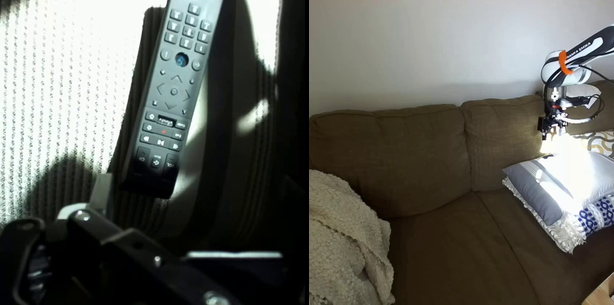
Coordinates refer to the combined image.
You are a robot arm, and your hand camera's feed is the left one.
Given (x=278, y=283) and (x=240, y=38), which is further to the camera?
(x=240, y=38)

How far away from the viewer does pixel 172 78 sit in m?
0.24

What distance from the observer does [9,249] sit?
94 millimetres

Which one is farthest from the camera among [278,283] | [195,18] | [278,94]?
[278,94]

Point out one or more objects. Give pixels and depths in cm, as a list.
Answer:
- remote (173, 93): 24.0 cm

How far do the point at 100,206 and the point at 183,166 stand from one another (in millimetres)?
154

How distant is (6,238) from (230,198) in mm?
225

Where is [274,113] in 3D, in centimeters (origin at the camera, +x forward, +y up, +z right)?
(29.7, 3.6, 11.3)

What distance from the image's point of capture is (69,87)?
24.9 cm

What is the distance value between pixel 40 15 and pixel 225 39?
0.518 ft

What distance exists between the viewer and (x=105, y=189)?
13.7 cm

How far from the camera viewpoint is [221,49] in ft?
0.91

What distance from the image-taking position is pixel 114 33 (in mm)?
254

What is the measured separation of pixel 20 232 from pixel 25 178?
16.3 centimetres

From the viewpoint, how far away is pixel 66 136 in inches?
9.85

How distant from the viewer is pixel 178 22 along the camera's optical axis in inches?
9.35

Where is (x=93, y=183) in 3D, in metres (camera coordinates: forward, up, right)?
(0.255, -0.025, -0.049)

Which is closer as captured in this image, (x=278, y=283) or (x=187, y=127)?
(x=278, y=283)
